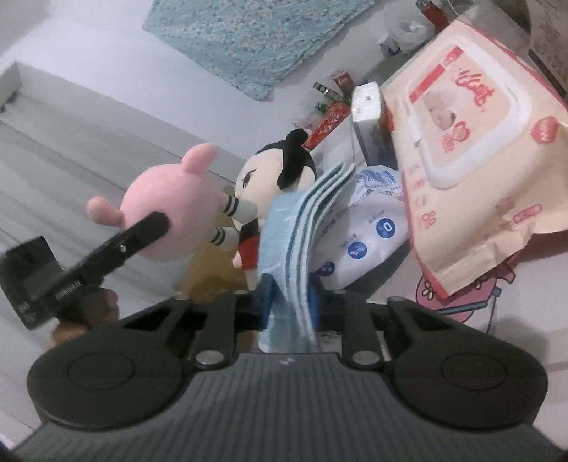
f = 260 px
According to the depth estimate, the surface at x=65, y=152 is 4.8 feet from the camera.
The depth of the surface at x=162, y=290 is 5.6 feet.
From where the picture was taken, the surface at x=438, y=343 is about 0.2 feet away.
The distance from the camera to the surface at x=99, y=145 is 5.3 feet.
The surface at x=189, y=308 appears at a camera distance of 0.3 feet.
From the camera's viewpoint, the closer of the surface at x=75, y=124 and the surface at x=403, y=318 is the surface at x=403, y=318.
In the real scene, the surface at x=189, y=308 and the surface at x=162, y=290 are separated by 6.2 feet, point to point.
